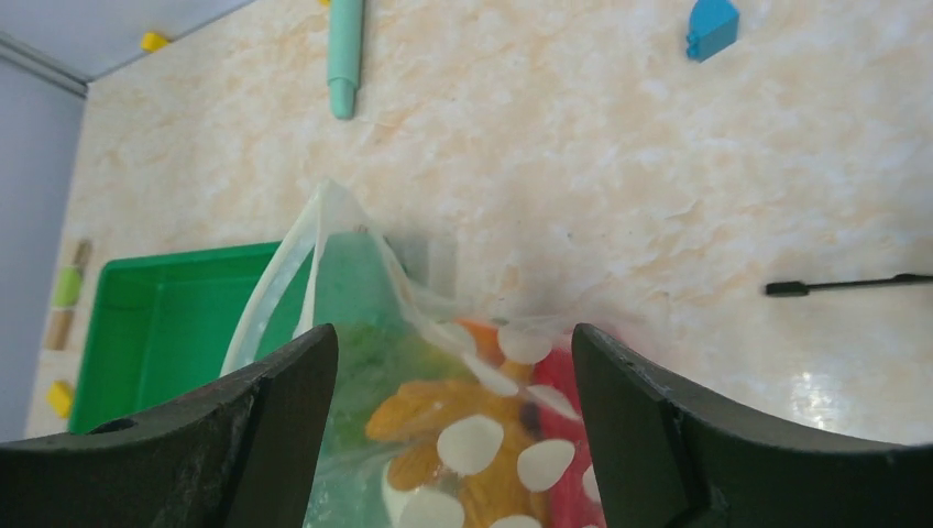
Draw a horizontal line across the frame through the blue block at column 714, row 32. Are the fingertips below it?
Yes
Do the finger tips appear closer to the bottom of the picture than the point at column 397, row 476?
No
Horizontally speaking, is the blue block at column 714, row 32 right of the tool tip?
Yes
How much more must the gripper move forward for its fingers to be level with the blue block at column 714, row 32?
26.6 centimeters
